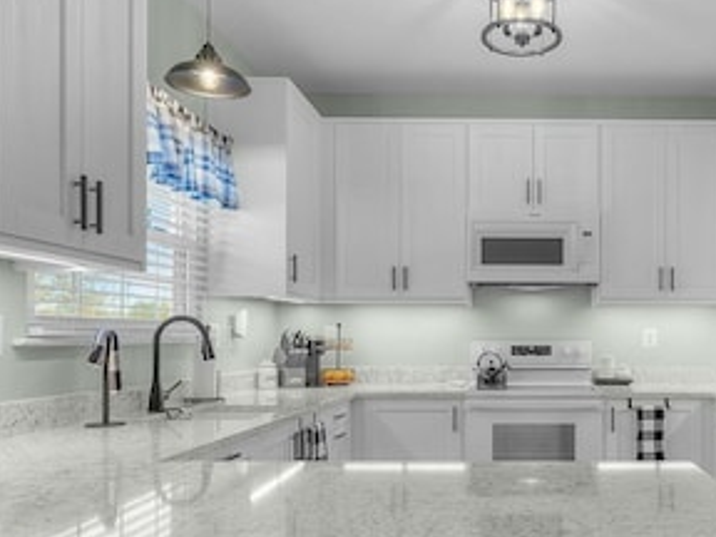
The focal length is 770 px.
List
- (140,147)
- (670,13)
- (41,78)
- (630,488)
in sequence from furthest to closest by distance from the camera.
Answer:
(670,13), (140,147), (41,78), (630,488)

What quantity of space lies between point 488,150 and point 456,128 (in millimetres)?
224

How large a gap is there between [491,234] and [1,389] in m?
2.61

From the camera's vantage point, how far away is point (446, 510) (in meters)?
1.22

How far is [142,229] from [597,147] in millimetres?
2752

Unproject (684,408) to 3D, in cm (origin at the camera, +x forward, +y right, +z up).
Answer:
(375, 171, -73)

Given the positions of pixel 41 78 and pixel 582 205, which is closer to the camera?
pixel 41 78

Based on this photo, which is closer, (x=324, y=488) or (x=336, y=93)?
(x=324, y=488)

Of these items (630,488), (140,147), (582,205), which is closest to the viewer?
(630,488)

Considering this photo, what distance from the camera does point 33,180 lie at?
193 cm

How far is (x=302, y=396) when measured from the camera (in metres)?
3.84

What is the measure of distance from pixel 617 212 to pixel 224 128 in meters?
2.11

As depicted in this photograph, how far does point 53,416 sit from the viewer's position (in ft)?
8.73

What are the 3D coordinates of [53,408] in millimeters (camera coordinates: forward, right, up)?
(2662, -925, -455)

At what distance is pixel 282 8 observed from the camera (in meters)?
3.74

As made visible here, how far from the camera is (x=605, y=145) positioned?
14.0ft

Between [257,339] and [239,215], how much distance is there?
0.76 meters

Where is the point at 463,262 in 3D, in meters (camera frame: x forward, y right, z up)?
(4.39, 0.62, 0.03)

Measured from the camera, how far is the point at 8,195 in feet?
6.03

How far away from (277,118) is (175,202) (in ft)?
2.29

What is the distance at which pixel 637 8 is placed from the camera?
3.36 meters

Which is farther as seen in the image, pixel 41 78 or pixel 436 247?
pixel 436 247

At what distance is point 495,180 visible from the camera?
173 inches
